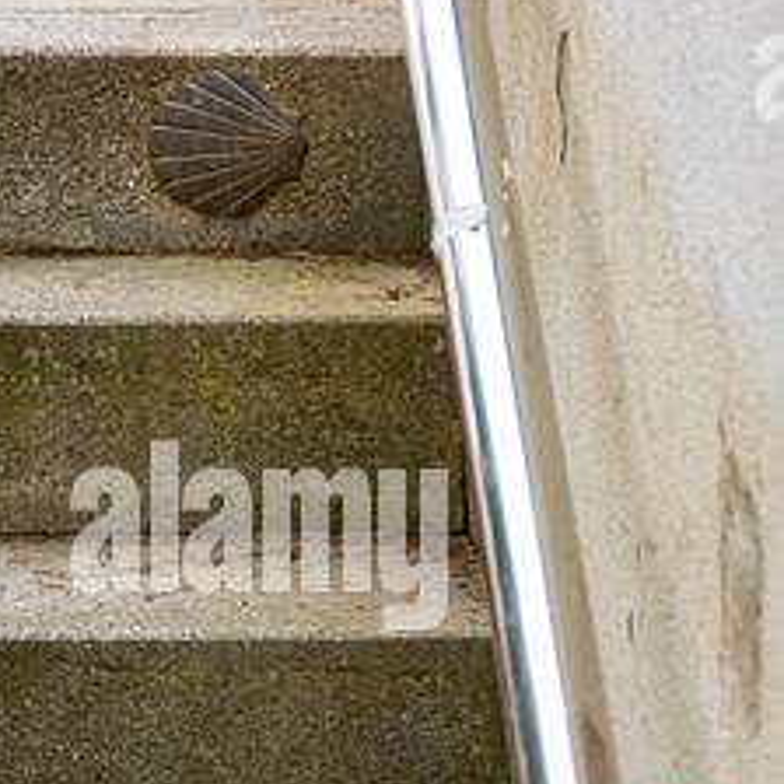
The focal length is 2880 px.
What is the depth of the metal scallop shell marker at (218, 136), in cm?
273.8
